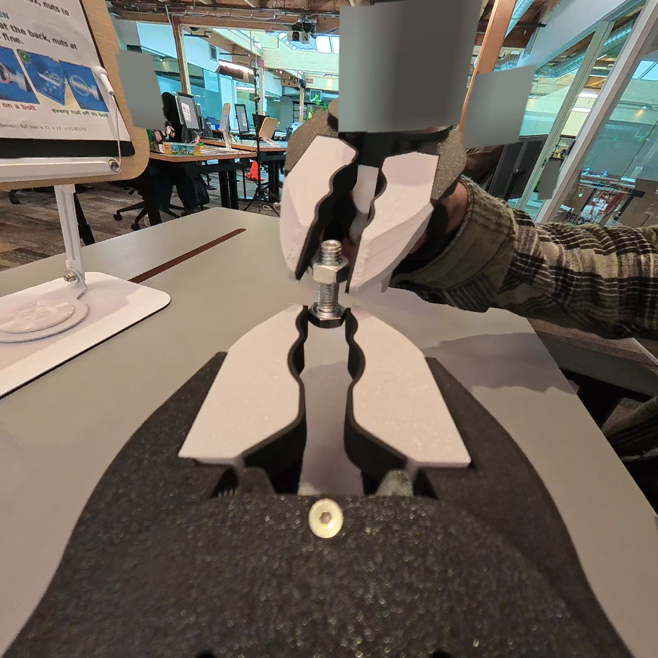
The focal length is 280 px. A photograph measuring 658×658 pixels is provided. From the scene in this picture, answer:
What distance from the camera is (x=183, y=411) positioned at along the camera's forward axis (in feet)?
0.240

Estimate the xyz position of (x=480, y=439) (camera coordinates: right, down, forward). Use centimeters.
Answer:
(3.8, 2.7, 6.9)

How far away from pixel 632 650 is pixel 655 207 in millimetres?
3642

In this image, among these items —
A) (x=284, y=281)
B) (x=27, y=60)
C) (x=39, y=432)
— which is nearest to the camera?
(x=39, y=432)

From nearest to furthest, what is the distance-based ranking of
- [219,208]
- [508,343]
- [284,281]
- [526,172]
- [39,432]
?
[39,432] → [508,343] → [284,281] → [219,208] → [526,172]

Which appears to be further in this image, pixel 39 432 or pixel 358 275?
pixel 39 432

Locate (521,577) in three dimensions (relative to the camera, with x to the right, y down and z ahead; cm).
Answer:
(3.0, 3.9, 4.3)

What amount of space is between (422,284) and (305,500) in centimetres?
23.9

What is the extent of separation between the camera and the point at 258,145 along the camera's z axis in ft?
9.248

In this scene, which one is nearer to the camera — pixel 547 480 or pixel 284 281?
pixel 547 480

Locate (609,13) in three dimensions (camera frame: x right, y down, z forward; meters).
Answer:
(3.162, -3.561, 3.116)

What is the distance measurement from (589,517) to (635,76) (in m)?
4.564

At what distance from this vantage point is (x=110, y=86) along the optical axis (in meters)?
0.278

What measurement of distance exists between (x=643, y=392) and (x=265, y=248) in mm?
667

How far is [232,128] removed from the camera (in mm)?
3919

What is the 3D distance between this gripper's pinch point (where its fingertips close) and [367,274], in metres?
0.039

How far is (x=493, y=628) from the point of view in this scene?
0.127 ft

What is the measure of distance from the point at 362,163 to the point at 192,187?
10.699 feet

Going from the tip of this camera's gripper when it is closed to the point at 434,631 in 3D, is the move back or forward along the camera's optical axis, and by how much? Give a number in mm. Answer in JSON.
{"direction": "back", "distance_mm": 106}

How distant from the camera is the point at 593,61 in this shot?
11.112 feet

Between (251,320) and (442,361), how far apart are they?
0.801ft

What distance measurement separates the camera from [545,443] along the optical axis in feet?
0.816

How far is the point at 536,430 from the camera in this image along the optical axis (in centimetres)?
26.0

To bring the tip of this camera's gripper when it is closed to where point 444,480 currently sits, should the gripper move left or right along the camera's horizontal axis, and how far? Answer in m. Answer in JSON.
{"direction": "right", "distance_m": 0.026}

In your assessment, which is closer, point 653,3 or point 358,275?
point 358,275

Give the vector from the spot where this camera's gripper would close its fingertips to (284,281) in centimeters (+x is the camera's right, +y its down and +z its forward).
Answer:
(-7.3, -6.9, 31.6)

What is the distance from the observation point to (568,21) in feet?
13.057
